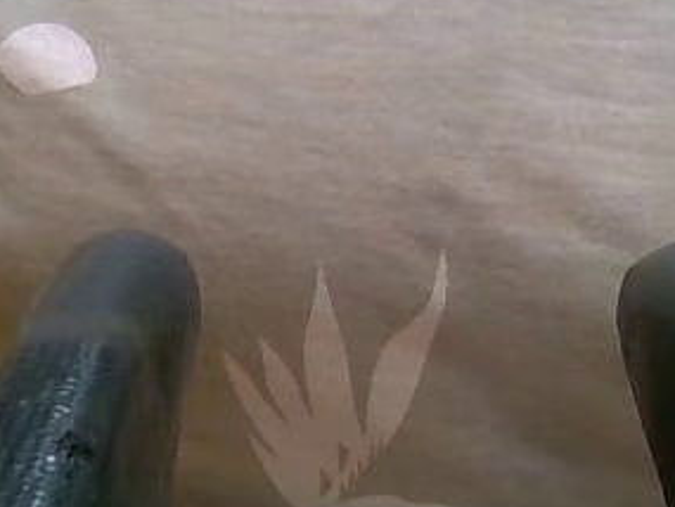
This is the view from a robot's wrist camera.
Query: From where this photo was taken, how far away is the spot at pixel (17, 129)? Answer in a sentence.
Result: In this image, the depth of the spot at pixel (17, 129) is roughly 20.7cm.
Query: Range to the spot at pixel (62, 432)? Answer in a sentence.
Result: The spot at pixel (62, 432) lies at roughly 6.4cm from the camera.
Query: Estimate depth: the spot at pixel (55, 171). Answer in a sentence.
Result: The photo places the spot at pixel (55, 171) at a depth of 20.5cm.
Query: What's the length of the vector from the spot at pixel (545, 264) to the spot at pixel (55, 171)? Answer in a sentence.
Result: The distance separating the spot at pixel (545, 264) and the spot at pixel (55, 171) is roughly 10.8cm.
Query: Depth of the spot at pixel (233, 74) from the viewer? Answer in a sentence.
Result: The distance from the camera to the spot at pixel (233, 74) comes out to 21.4cm.
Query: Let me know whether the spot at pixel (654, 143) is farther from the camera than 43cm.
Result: nope
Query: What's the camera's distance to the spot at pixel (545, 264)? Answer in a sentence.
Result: From where the picture was taken, the spot at pixel (545, 264) is about 20.7cm away.
